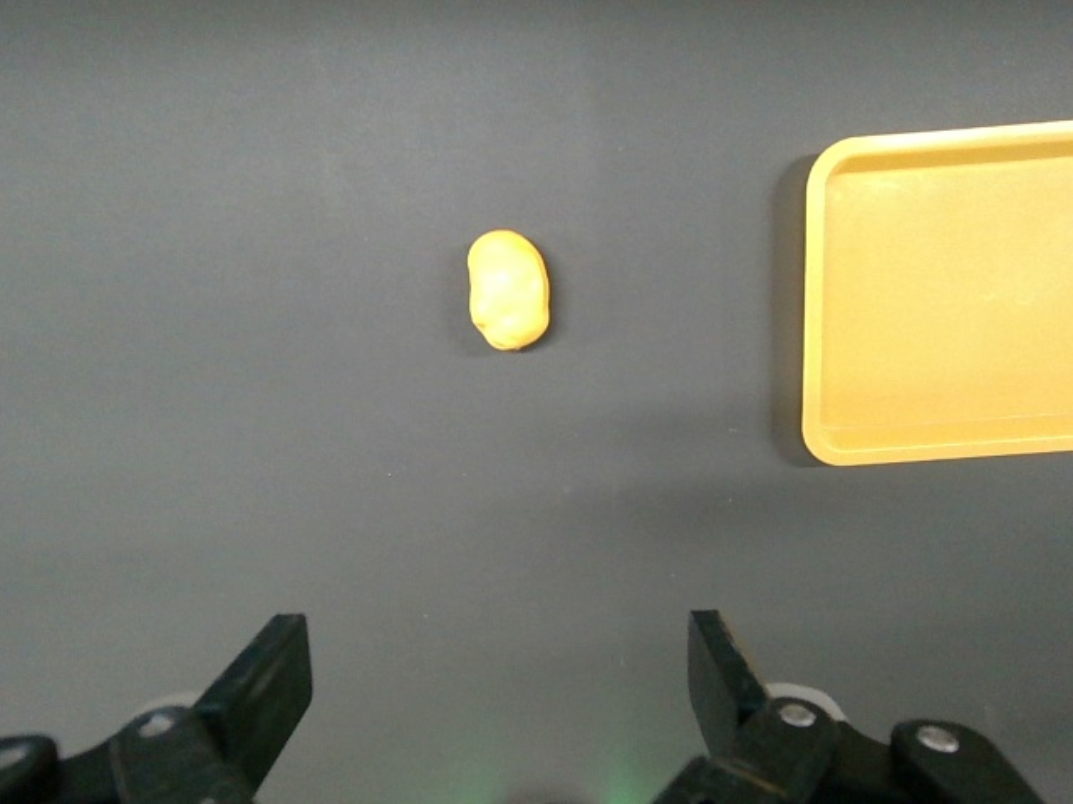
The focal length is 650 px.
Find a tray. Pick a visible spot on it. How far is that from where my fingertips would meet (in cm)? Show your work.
Where the fingertips would meet: at (500, 654), depth ≈ 16.4 cm
Tray: at (941, 230), depth ≈ 52.8 cm
Forward = object depth − fingertip depth = 52.8 − 16.4 = 36.4 cm
Right of the fingertips ≈ 33.8 cm
Down from the fingertips ≈ -20.9 cm
Distance = √(forward² + right² + down²) = √(36.4² + 33.8² + (-20.9)²) = 53.9 cm
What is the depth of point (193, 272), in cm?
54.7
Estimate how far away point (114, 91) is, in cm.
51.6
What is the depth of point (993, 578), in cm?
60.0
